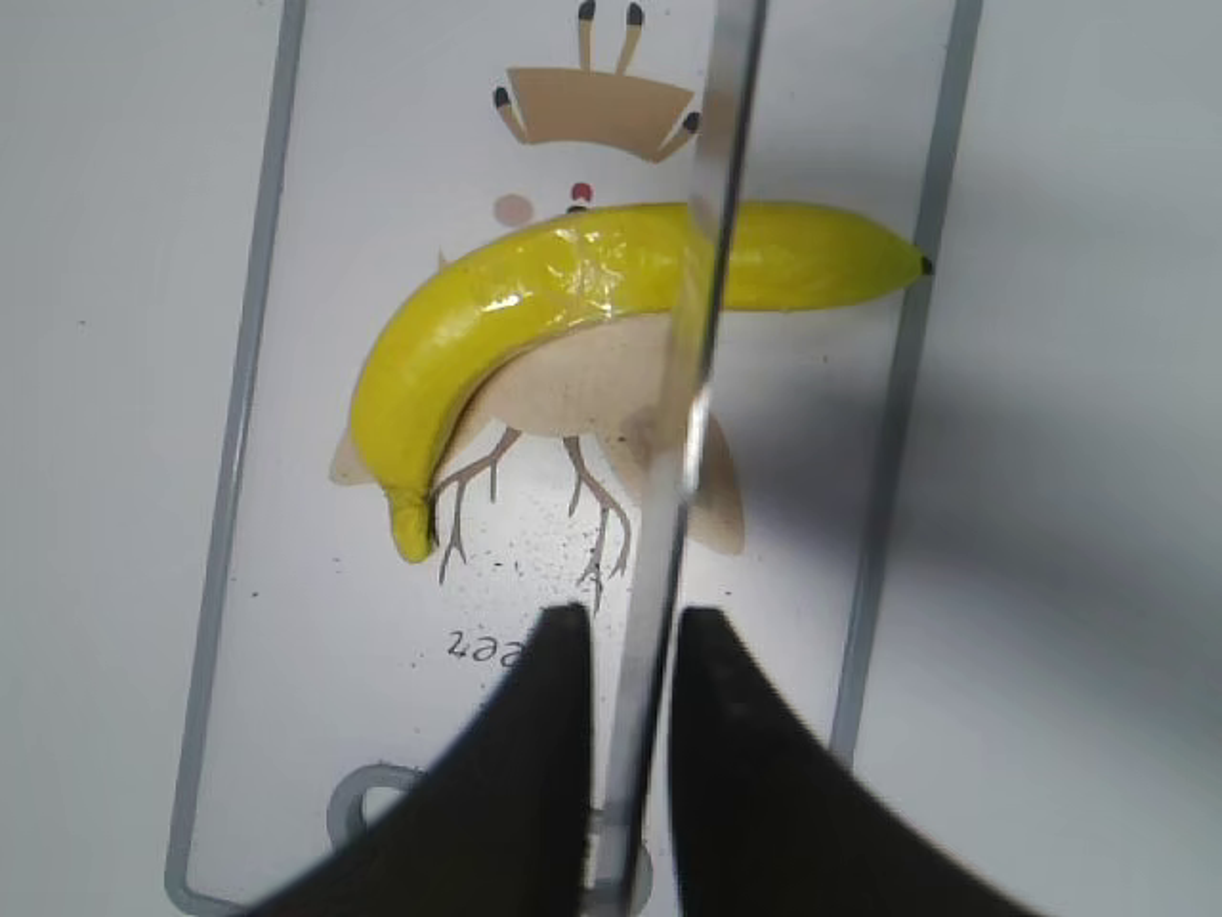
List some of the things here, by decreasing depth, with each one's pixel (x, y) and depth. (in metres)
- white cutting board: [337, 656]; 0.325 m
- yellow banana: [535, 283]; 0.271 m

